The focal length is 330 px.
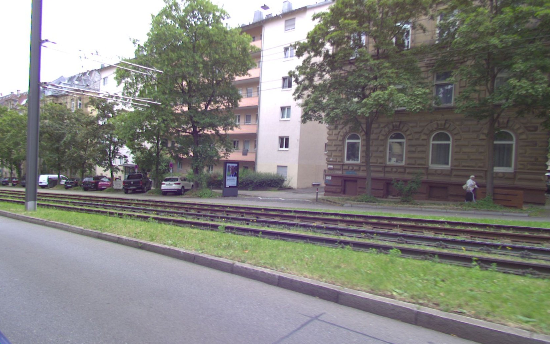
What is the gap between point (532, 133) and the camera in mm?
18248

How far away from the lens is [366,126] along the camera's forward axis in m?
19.4

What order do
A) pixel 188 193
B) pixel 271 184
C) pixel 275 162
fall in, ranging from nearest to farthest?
1. pixel 188 193
2. pixel 271 184
3. pixel 275 162

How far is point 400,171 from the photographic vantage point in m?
22.1

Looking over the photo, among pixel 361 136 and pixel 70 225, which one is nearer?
pixel 70 225

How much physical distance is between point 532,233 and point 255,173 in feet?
78.7

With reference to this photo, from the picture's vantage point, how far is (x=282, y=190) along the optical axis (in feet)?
95.3

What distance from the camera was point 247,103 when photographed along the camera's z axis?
112 ft

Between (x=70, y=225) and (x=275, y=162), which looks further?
(x=275, y=162)

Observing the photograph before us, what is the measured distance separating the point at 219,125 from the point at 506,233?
19.6m

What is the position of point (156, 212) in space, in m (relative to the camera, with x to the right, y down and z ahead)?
(-4.55, 1.51, 12.45)

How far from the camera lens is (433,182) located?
20.8 metres

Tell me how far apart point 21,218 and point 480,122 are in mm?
22433

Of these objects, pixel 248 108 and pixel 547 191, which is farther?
pixel 248 108

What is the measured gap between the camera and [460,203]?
16.8 metres

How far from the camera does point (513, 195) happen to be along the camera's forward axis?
1603 centimetres

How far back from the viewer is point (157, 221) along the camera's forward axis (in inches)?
390

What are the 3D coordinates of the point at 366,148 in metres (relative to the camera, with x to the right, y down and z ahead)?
(6.33, -1.60, 23.44)

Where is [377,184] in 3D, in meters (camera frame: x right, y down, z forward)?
(6.91, 0.79, 22.92)

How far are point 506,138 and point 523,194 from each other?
2.66m

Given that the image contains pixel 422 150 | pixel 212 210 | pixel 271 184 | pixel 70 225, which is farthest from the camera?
pixel 271 184

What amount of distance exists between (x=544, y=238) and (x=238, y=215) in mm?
8390

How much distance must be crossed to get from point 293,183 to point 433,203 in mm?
13257
